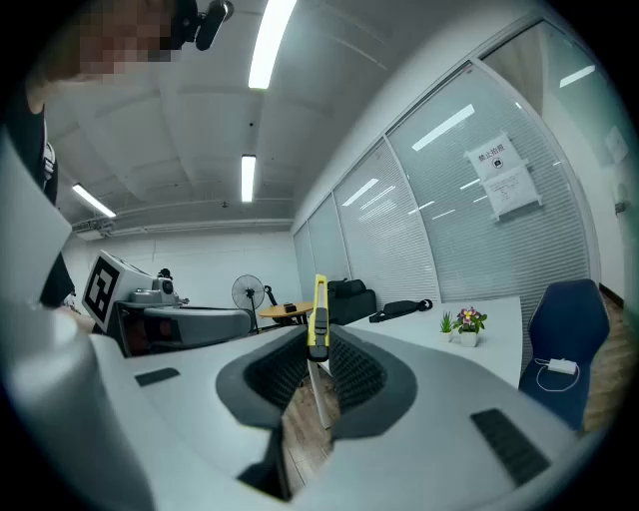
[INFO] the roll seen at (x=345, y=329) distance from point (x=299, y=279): Not in frame
